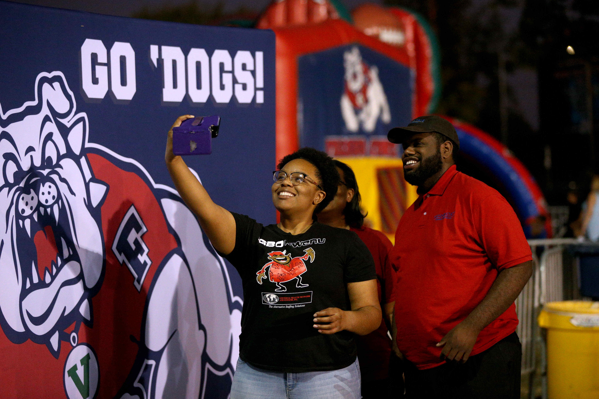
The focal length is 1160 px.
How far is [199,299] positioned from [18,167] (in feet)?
5.27

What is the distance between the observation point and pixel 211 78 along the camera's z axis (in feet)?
23.5

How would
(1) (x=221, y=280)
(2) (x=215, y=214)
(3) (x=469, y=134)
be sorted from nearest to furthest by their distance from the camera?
(2) (x=215, y=214)
(1) (x=221, y=280)
(3) (x=469, y=134)

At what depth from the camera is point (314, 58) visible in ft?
43.8

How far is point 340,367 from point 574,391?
465 cm

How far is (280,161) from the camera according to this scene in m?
5.81

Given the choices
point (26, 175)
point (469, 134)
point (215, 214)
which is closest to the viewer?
point (215, 214)

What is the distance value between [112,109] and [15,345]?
1443 mm

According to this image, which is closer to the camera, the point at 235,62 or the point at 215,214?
the point at 215,214

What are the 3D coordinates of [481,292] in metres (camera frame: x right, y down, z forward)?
(0.81, 0.41, 5.17)

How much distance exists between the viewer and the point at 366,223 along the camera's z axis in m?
9.20

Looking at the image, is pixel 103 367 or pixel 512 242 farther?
pixel 103 367

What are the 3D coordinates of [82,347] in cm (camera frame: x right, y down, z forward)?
(-118, 81, 631)

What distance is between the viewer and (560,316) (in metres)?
9.20

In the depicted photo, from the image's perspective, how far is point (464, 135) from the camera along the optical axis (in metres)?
22.5

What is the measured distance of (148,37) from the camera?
22.1 feet

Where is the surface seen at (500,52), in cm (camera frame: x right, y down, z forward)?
(1024, -749, 5922)

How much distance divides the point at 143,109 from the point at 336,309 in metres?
2.47

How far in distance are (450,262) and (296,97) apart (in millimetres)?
8136

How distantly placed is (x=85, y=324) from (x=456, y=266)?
88.4 inches

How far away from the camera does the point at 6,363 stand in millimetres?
5898

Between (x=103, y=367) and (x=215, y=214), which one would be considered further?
(x=103, y=367)

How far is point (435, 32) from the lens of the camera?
54.8 meters
